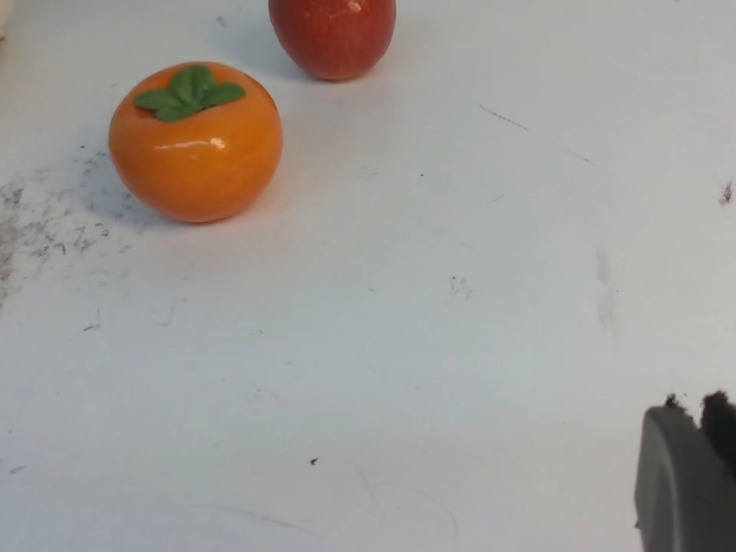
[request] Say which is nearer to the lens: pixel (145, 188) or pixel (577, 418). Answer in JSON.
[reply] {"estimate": "pixel (577, 418)"}
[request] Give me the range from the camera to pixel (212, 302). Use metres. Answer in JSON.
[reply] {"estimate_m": 0.320}
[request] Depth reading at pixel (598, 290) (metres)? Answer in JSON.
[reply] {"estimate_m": 0.303}
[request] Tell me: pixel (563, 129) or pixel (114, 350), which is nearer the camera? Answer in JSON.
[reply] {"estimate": "pixel (114, 350)"}
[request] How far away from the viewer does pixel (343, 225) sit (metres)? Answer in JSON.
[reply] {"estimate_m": 0.354}
